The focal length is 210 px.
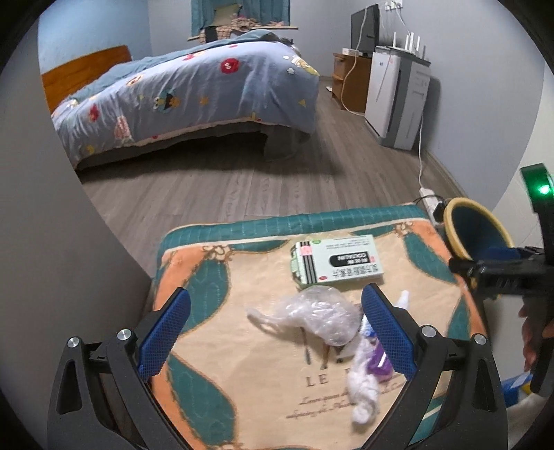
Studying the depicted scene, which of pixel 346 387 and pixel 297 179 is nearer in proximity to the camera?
pixel 346 387

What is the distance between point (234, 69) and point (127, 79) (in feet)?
2.302

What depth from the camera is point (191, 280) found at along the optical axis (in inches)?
11.63

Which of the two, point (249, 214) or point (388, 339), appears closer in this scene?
point (388, 339)

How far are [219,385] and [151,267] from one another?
1.650 ft

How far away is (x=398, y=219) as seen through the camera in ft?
1.159

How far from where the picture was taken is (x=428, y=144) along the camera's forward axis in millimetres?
958

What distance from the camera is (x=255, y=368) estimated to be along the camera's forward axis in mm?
220

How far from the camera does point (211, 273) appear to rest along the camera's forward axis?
305 mm

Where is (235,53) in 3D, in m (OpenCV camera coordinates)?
(-0.172, -0.714, 0.638)

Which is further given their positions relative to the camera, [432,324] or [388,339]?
[432,324]

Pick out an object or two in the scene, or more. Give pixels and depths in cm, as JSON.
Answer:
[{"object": "crumpled plastic bag", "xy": [319, 315], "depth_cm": 22.2}, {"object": "bench", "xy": [215, 346], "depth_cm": 23.7}]

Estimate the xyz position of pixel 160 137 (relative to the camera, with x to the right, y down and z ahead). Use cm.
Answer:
(-56.3, -43.5, 84.3)

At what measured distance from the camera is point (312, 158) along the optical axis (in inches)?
37.73

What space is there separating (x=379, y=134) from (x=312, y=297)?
1.220 meters

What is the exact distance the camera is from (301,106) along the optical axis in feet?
2.372

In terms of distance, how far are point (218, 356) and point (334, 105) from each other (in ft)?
6.420

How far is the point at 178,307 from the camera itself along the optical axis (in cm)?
9.2
